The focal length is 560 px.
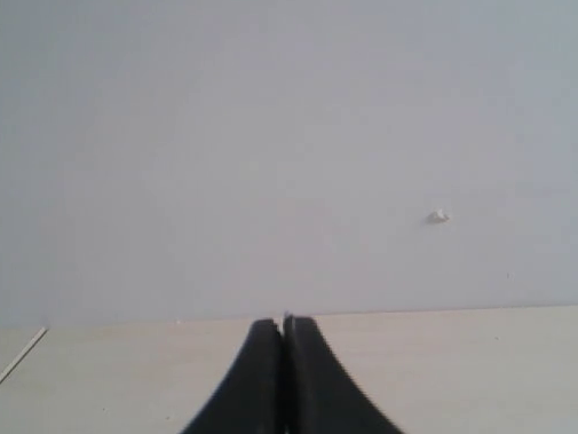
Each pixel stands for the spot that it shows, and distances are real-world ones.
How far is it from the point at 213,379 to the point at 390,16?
17.01 inches

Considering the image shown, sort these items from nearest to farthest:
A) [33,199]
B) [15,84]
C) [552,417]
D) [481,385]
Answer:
[552,417] → [481,385] → [15,84] → [33,199]

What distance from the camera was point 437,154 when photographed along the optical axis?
655 millimetres

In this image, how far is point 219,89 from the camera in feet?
2.074

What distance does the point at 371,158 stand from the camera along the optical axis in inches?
25.94

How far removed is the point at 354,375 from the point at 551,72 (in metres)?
0.387

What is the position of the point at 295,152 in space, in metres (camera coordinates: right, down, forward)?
(0.008, -0.075, 0.658)

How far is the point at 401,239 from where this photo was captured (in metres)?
0.697

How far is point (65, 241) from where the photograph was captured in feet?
2.325

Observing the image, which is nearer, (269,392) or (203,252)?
(269,392)

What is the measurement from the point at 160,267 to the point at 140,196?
98 millimetres

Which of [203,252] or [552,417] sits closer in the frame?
[552,417]

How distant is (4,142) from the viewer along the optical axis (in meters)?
0.661

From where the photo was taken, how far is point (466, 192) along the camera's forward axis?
672 millimetres

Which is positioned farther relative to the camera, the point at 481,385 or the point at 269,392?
the point at 481,385

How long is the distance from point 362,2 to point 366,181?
7.82 inches

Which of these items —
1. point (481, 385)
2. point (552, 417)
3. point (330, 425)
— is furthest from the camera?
point (481, 385)

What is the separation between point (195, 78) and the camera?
2.059 feet

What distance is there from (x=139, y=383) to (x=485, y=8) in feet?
1.783

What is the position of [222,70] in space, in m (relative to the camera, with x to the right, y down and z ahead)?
(-0.074, -0.163, 0.624)

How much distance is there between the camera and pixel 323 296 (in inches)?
28.68

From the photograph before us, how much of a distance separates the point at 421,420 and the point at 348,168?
28.5 cm

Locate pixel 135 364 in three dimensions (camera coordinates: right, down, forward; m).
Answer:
(-0.179, 0.172, 0.656)
